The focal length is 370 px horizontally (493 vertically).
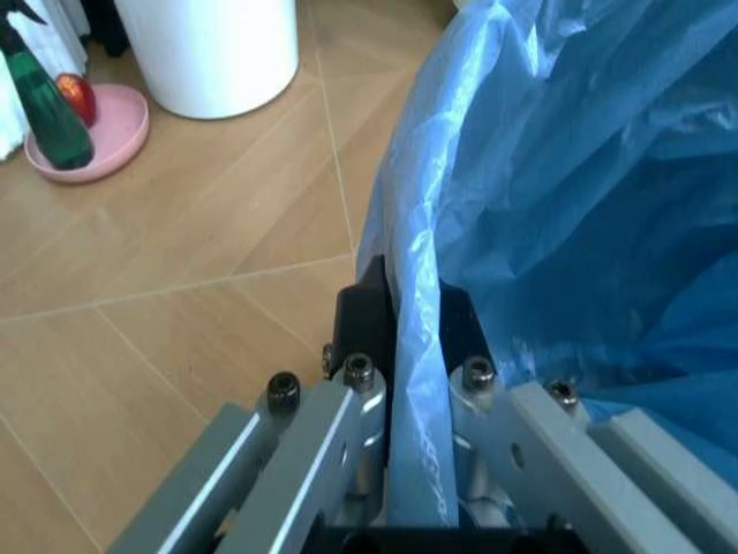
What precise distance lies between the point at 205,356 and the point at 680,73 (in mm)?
536

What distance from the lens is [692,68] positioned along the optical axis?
146 mm

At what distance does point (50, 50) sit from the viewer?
0.668 meters

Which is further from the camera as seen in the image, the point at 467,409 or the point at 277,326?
the point at 277,326

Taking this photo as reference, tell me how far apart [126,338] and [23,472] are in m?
0.157

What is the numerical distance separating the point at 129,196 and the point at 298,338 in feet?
1.290

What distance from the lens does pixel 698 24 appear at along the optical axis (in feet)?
0.476

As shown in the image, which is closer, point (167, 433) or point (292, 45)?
point (167, 433)

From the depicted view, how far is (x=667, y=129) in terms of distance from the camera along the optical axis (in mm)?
161

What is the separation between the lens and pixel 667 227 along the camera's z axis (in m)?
0.184

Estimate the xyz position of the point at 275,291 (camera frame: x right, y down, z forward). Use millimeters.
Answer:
(-139, 14, 581)

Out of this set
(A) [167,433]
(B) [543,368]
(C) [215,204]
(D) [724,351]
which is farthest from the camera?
(C) [215,204]

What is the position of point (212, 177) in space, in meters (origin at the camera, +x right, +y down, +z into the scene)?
(-0.285, -0.143, 0.698)

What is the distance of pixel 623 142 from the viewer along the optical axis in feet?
0.550

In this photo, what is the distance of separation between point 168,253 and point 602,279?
608 mm

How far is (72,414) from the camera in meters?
0.485

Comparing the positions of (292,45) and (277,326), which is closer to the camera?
(277,326)

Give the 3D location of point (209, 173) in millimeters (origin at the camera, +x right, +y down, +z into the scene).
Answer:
(-293, -149, 702)

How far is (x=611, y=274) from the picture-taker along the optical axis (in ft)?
0.689

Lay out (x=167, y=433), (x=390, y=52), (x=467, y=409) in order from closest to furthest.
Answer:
(x=467, y=409) → (x=167, y=433) → (x=390, y=52)

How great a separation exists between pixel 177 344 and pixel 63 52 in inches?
21.00

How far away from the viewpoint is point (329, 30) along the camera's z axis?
3.190ft

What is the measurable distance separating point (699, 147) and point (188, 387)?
53.9 cm
